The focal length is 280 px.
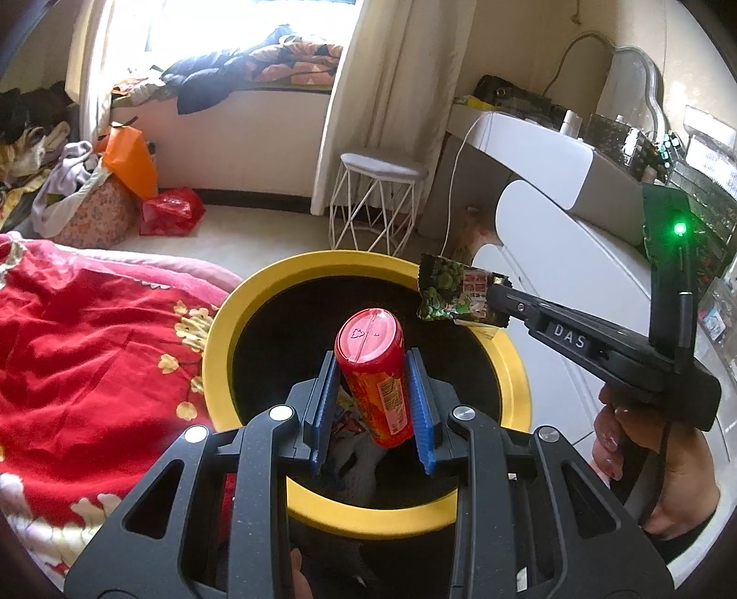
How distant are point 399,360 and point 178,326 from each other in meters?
0.206

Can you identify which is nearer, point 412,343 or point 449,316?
point 449,316

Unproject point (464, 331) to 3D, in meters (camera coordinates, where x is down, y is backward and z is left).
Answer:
(0.040, -0.290, -0.103)

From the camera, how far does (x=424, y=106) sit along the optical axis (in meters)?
1.022

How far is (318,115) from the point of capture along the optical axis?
1107 mm

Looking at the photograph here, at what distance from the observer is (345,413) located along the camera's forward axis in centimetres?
32.6

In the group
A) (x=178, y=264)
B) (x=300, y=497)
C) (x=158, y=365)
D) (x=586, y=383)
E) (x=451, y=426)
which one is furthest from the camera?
(x=586, y=383)

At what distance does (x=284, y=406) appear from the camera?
0.080 m

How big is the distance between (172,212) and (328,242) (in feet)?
2.612

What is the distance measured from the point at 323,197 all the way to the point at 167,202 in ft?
2.630

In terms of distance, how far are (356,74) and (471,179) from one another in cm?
73.0

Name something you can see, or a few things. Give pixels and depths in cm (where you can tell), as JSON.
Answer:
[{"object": "white wire stool", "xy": [380, 202]}, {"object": "wrapper", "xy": [453, 290], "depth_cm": 20.9}, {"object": "red snack tube", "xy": [375, 368], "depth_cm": 10.3}, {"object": "red blanket", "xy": [78, 350]}, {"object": "open yellow-rimmed bin", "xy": [217, 331], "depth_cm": 18.5}]

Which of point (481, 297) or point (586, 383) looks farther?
point (586, 383)

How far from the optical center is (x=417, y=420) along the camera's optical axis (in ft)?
0.271

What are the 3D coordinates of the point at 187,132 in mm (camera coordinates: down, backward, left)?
(-828, -1064, 928)

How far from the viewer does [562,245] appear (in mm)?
437

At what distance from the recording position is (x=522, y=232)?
575 millimetres

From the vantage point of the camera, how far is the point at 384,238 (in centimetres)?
133.2
